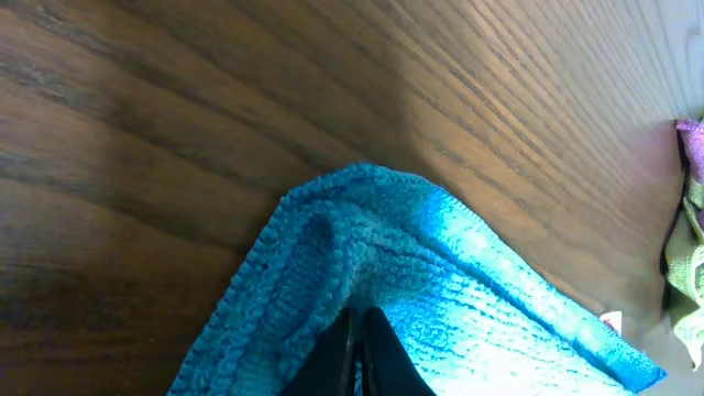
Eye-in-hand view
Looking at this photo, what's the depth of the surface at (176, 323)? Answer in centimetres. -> about 7.5 centimetres
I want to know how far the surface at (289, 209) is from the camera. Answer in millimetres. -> about 87 millimetres
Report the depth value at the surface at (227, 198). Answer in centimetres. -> about 7.8 centimetres
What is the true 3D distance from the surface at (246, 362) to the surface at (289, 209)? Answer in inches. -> about 1.5 inches
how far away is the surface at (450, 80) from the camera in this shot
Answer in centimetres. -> about 12.0 centimetres
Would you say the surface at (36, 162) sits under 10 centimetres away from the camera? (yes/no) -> yes
